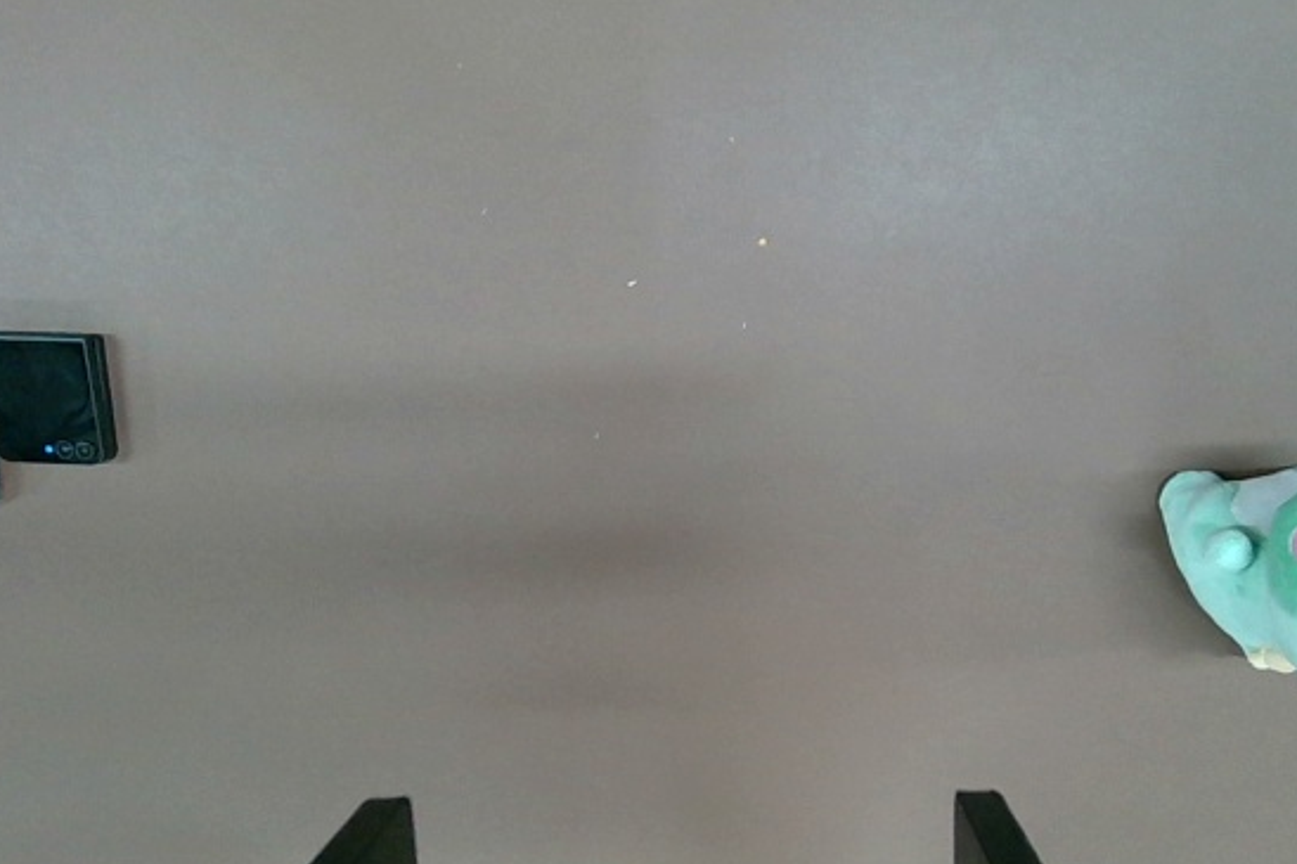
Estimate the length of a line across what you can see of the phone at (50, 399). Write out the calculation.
True size ≈ 8.3 cm
Edges: (50, 334), (50, 462)
Size in the image = 462 - 334 = 128 px
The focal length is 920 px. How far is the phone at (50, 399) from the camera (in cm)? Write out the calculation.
Distance = focal length * true size / size in the image = 920 * 8.3 / 128 = 59.7 cm
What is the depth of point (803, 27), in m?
0.52
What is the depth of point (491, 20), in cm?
52.6
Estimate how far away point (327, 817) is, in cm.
65.6
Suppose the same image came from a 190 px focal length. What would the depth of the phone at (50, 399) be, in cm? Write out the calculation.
Distance = focal length * true size / size in the image = 190 * 8.3 / 128 = 12.3 cm
